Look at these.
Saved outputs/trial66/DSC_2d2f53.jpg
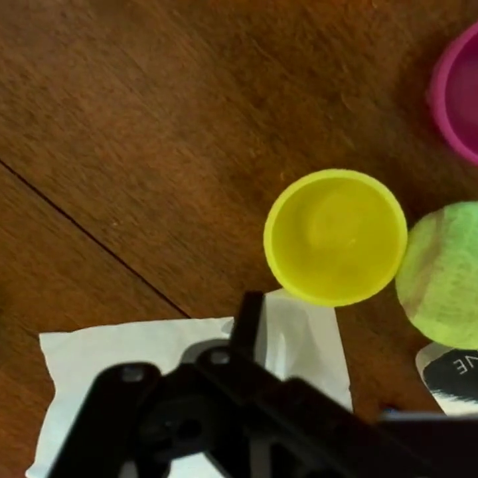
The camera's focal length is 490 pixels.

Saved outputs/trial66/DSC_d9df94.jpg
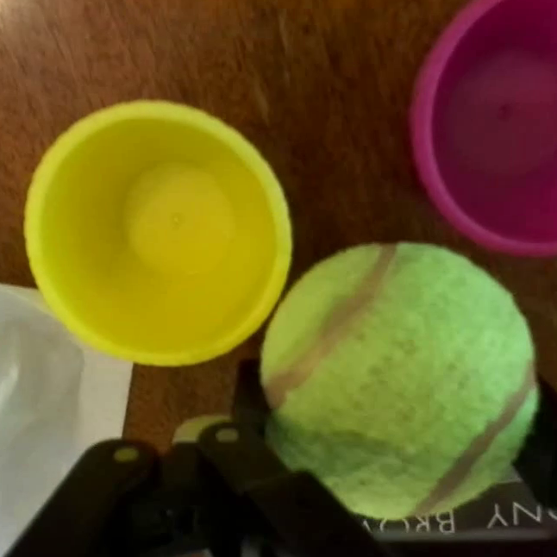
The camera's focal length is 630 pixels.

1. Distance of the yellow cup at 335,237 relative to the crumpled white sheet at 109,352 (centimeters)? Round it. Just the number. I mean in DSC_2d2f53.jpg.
13
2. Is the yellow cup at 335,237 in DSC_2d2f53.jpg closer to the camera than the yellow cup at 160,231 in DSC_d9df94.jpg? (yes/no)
No.
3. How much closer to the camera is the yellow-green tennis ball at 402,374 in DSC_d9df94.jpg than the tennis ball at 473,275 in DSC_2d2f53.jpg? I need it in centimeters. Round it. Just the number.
6
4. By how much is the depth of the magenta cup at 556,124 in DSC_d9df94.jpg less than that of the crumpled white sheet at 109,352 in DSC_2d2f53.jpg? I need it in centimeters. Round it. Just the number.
9
